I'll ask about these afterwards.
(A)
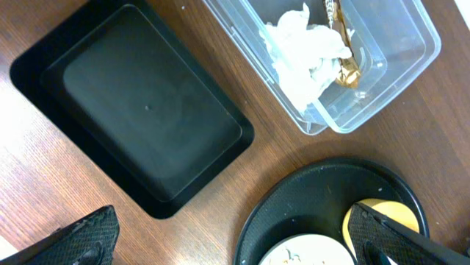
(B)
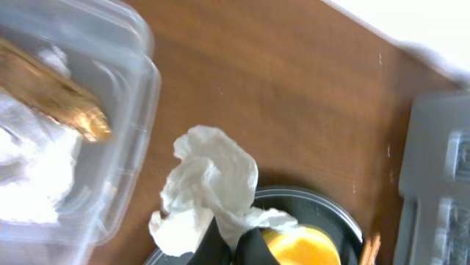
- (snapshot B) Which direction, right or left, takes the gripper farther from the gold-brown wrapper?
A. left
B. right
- B
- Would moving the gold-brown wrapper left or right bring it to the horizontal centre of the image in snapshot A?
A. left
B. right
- A
